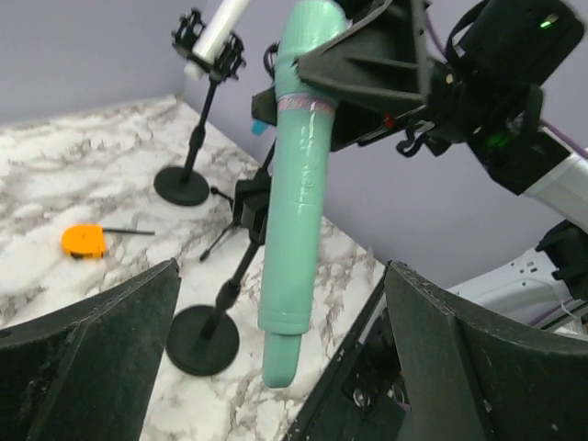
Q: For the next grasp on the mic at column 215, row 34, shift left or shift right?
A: left
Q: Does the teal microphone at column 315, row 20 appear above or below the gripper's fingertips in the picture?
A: above
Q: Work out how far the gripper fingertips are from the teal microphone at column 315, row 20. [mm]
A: 153 millimeters
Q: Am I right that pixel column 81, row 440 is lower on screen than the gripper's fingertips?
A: yes
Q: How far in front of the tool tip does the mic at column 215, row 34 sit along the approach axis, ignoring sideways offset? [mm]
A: 427 millimeters
